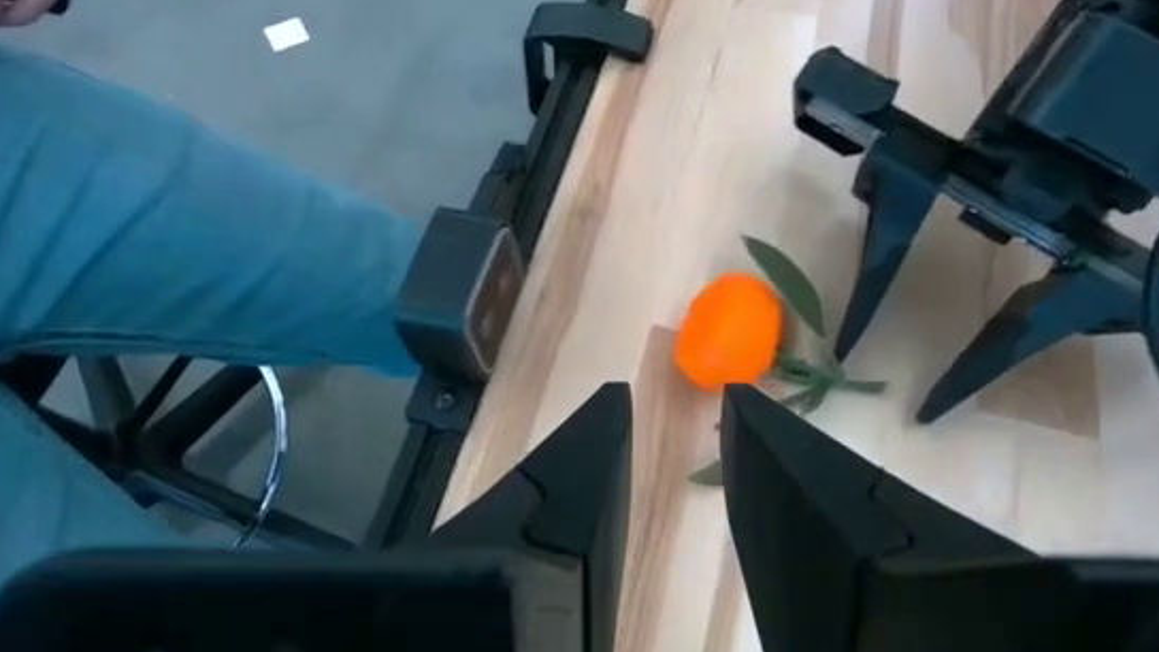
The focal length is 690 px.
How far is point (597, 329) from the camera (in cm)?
27.1
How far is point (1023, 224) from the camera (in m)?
0.242
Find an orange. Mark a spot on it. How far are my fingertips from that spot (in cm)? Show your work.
Where the fingertips would meet: at (678, 412), depth ≈ 10.9 cm
Orange: at (727, 341), depth ≈ 23.8 cm
Ahead = object depth - fingertip depth = 23.8 - 10.9 = 12.9 cm
Right of the fingertips ≈ 2.9 cm
Down from the fingertips ≈ -0.2 cm
Total distance = √(ahead² + right² + down²) = √(12.9² + 2.9² + (-0.2)²) = 13.2 cm
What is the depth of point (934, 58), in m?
0.350
